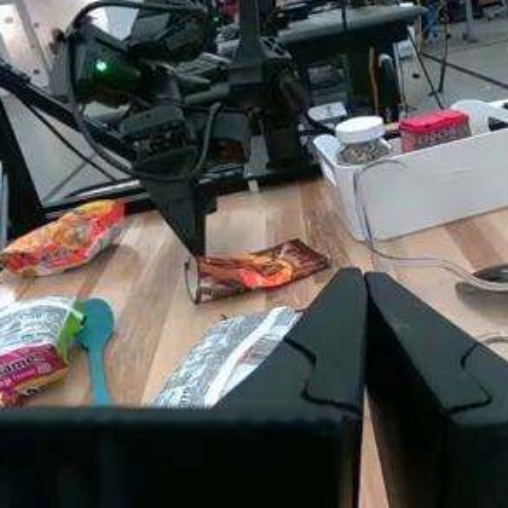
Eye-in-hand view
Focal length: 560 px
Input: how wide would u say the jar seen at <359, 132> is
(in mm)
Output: Approximately 42 millimeters.
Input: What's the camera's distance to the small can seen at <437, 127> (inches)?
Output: Approximately 22.9 inches.
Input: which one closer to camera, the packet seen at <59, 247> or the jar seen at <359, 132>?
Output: The jar.
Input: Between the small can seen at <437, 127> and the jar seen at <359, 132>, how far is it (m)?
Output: Approximately 0.108 meters.
